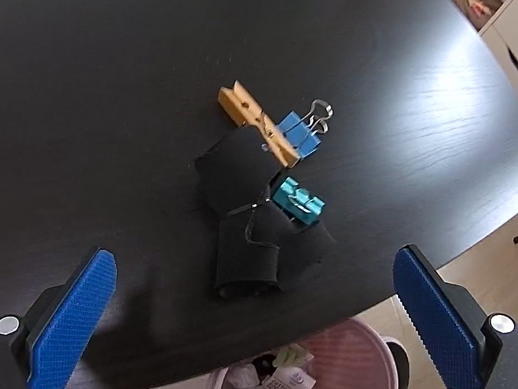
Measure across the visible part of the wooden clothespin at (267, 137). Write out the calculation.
Physical span ≈ 6.0 cm
Edge pixels: (224, 87), (292, 166)
Apparent span = sqrt((292 - 224)^2 + (166 - 87)^2) = 104 px
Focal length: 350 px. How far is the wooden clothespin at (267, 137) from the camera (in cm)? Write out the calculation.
Distance = focal length * physical span / apparent span = 350 * 6.0 / 104 = 20.2 cm
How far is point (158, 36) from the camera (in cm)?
22.0
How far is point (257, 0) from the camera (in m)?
0.26
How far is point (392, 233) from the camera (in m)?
0.19
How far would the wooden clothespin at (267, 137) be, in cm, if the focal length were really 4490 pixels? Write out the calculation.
Distance = focal length * physical span / apparent span = 4490 * 6.0 / 104 = 259.0 cm
